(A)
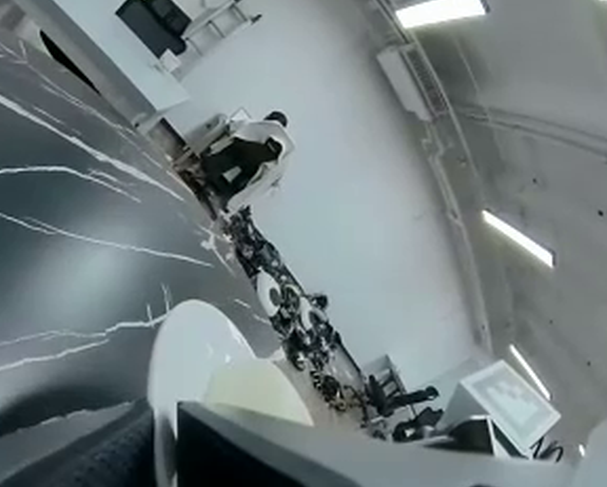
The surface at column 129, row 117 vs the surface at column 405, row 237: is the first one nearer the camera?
yes

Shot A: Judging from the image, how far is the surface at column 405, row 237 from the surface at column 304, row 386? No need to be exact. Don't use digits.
three hundred nine centimetres

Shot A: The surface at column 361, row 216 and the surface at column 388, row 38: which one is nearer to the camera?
the surface at column 388, row 38

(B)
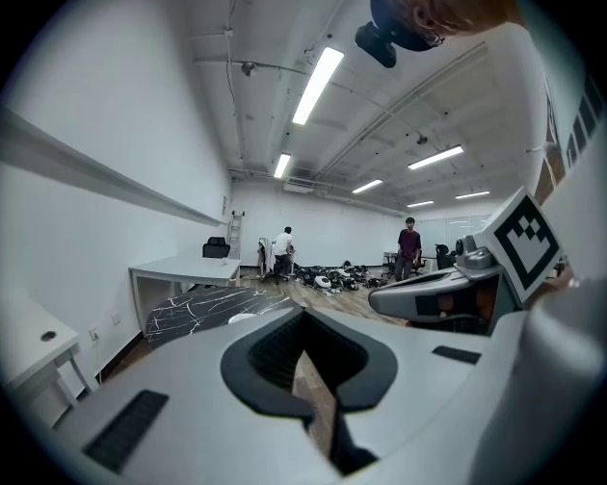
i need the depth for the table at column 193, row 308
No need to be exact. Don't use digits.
sixty-one centimetres

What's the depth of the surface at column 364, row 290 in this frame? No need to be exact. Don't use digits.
three hundred nineteen centimetres

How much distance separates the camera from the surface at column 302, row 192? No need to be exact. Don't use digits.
four hundred eighty-four centimetres

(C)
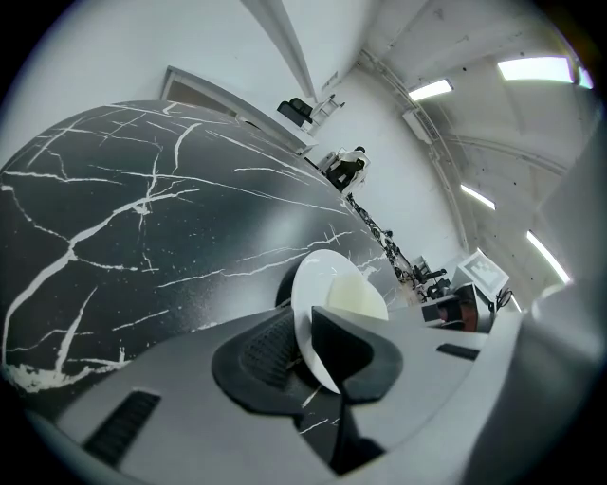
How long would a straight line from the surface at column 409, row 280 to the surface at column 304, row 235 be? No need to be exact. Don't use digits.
five hundred eleven centimetres

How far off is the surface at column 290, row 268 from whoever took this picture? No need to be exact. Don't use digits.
fourteen centimetres

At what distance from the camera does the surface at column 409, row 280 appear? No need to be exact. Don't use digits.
three hundred seventy-eight centimetres

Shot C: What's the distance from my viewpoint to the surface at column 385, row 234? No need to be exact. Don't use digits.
four hundred forty-two centimetres

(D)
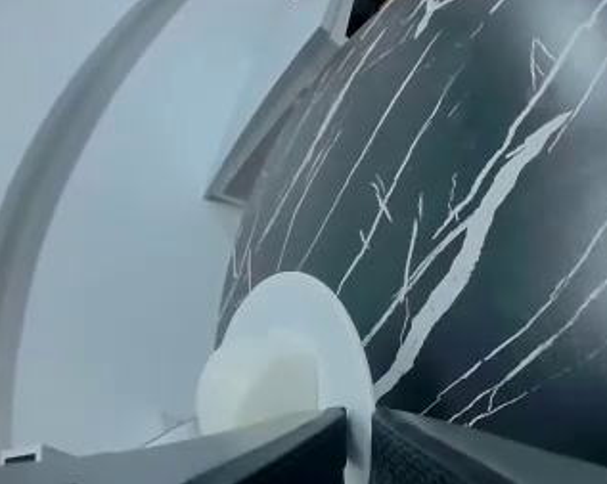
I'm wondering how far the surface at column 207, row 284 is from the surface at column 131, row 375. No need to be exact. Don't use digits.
forty-nine centimetres

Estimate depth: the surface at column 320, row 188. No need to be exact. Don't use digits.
thirty-four centimetres

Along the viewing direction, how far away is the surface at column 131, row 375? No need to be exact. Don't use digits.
one hundred two centimetres

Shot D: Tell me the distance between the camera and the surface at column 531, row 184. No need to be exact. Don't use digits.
twelve centimetres

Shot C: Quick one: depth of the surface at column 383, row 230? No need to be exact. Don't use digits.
four hundred forty-eight centimetres

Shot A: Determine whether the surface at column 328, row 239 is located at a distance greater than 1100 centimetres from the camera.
no

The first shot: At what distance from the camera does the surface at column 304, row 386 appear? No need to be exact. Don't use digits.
two hundred ninety-nine centimetres

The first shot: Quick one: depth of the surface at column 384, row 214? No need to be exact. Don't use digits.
five hundred two centimetres

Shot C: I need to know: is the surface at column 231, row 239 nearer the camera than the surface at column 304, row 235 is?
yes

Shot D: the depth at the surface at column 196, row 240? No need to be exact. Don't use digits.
one hundred twenty-nine centimetres

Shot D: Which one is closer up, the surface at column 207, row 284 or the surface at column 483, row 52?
the surface at column 483, row 52

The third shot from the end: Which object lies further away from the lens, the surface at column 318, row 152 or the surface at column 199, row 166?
the surface at column 318, row 152

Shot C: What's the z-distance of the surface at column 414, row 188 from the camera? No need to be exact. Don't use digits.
three hundred fifty-five centimetres

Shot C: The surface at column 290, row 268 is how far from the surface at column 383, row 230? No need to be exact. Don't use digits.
five hundred sixteen centimetres

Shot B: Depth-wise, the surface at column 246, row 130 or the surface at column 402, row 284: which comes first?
the surface at column 402, row 284

